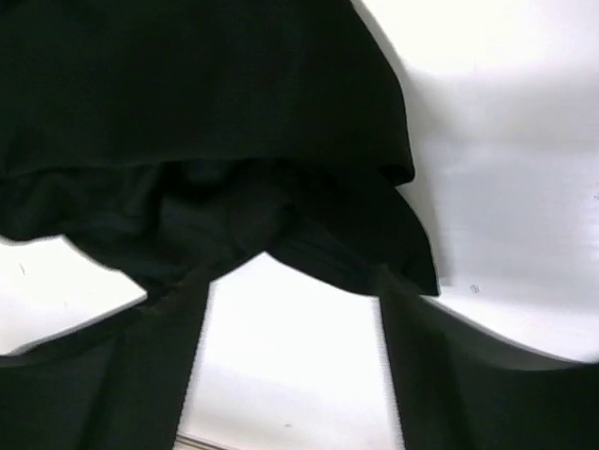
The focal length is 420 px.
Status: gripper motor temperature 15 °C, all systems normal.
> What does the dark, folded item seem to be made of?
It seems to be made of soft fabric.
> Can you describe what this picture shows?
A crumpled black cloth lies on a white surface, with two blurry dark gripper fingers reaching in from the bottom edge.
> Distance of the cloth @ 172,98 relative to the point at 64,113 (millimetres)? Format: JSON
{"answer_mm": 68}
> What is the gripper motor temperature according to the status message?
15 °C
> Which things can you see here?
I can see a black piece of cloth, a white surface and two dark gripper fingers.
